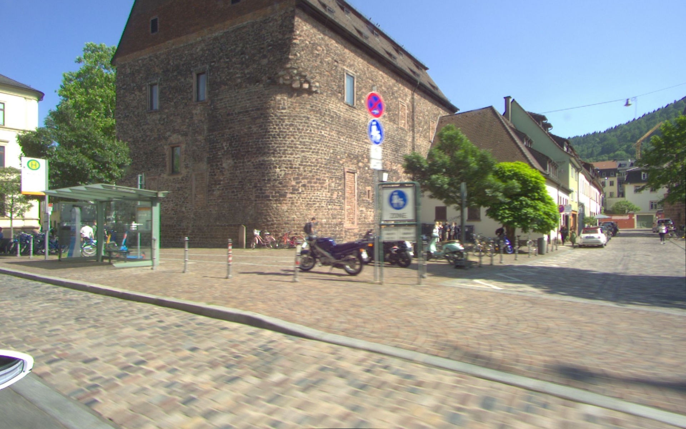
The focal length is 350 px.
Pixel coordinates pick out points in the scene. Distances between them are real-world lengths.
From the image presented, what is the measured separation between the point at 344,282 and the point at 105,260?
35.0 ft

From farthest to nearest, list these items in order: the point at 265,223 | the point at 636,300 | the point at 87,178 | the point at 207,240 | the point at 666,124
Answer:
the point at 666,124 → the point at 207,240 → the point at 265,223 → the point at 87,178 → the point at 636,300

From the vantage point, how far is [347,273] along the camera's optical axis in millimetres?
9366

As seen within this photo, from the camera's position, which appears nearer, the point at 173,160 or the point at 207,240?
the point at 207,240

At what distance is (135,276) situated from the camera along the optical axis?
8.56 m

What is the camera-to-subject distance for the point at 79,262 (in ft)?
40.0

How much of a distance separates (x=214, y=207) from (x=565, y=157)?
35.2 m

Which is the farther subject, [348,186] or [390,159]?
[390,159]

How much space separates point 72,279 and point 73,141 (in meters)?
11.1

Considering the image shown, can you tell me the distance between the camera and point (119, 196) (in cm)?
1211

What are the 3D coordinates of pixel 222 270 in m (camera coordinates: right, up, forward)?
(-3.41, -1.33, 9.91)

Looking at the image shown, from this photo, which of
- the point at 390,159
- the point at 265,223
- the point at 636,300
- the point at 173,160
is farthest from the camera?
the point at 390,159

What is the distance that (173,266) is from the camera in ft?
35.8

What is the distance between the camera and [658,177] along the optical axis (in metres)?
48.2

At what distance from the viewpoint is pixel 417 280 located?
8.42m

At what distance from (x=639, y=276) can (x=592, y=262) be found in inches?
224

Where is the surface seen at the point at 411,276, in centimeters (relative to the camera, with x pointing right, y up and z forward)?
(177, -140, 919)

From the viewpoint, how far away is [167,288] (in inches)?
278

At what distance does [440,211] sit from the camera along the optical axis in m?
31.2

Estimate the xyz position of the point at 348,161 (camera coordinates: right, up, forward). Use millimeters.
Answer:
(366, 3994, 24535)

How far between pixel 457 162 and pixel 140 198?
12.6 m

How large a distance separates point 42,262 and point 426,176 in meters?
15.2
